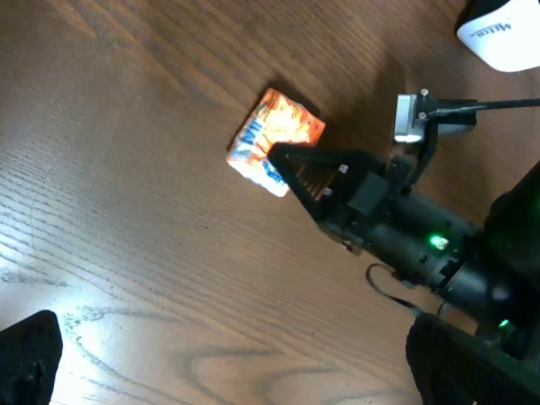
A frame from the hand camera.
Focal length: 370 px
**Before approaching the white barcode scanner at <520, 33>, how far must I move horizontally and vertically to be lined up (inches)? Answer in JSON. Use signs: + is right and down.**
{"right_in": 10.0, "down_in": -2.6}

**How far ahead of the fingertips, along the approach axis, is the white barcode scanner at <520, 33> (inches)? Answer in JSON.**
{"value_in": 11.2}

